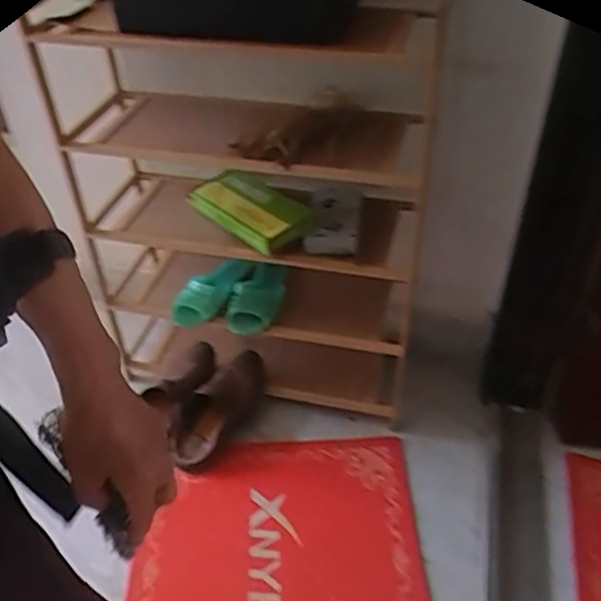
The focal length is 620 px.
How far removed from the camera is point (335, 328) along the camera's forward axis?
128.5cm

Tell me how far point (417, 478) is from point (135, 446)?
91.0cm

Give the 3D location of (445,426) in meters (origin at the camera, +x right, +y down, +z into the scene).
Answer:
(0.327, 0.283, 1.413)

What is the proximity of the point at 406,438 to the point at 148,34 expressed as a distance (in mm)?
925

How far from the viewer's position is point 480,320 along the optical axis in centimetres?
140.1

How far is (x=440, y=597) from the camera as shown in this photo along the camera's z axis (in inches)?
42.69

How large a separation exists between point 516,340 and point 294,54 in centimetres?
74.8

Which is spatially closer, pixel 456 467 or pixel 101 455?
pixel 101 455

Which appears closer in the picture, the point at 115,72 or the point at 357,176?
the point at 357,176

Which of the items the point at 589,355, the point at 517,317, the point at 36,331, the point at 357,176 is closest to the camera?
the point at 36,331

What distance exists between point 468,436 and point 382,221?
1.709ft

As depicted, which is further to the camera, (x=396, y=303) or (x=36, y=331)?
(x=396, y=303)

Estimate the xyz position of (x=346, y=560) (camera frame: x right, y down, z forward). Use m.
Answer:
(0.082, 0.467, 1.129)

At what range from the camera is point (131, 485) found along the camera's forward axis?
0.444m

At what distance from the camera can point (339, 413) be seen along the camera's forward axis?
1345 millimetres

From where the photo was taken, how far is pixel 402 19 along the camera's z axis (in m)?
0.923

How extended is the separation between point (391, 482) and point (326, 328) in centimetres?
33.2

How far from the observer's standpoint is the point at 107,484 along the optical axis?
1.469 ft

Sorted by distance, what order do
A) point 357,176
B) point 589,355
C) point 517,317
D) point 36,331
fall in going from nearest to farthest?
1. point 36,331
2. point 357,176
3. point 589,355
4. point 517,317

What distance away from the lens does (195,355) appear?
56.40 inches

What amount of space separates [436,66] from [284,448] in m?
0.817

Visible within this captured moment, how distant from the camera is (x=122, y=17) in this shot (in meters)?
0.914

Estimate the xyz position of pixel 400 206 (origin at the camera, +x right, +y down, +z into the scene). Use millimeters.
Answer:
(185, -174, 1153)
